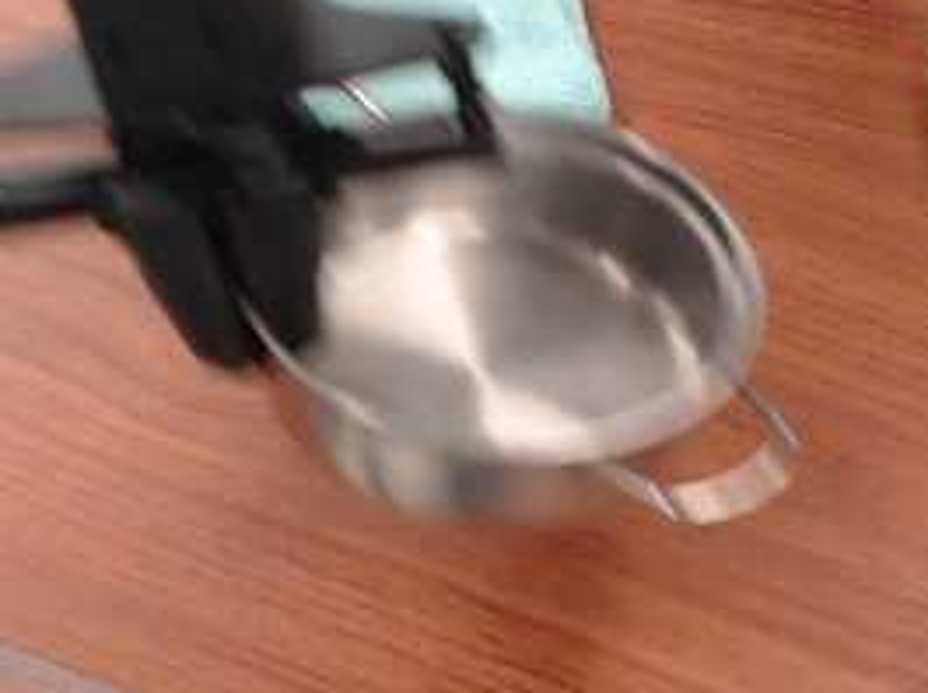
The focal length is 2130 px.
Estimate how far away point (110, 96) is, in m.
0.362
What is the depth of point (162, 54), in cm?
35.5
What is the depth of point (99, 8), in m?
0.348
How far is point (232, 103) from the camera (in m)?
0.364
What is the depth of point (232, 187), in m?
0.386
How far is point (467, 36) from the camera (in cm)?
36.7
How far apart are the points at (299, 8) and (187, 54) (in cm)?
3.1
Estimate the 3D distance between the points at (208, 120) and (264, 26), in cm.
1.9
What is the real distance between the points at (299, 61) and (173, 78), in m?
0.023
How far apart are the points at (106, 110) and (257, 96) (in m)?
0.027
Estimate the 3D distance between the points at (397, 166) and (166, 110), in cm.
4.4
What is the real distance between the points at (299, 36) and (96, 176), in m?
0.046
